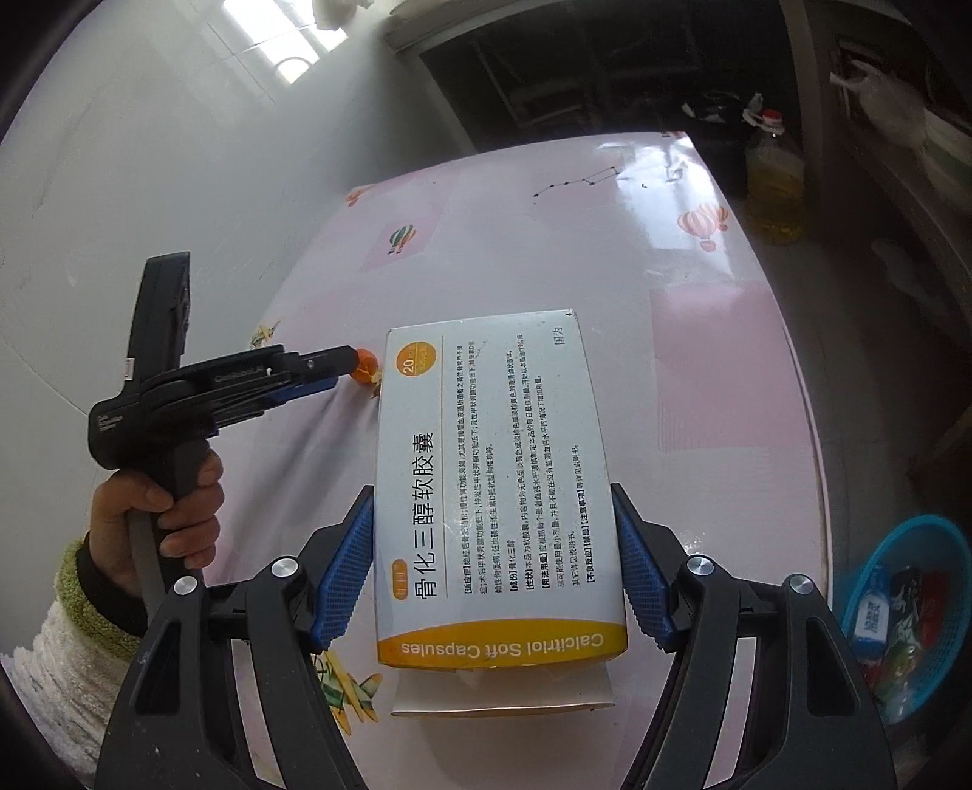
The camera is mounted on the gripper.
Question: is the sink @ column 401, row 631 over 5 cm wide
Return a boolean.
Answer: The camera can't see the sink from here.

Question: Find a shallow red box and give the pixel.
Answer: I can't tell, because I don't see any shallow red box.

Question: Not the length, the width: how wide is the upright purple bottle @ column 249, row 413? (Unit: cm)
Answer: I can't find the upright purple bottle in this picture.

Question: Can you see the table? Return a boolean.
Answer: True

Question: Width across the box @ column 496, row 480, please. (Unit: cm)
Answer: Approx. 6.7 cm

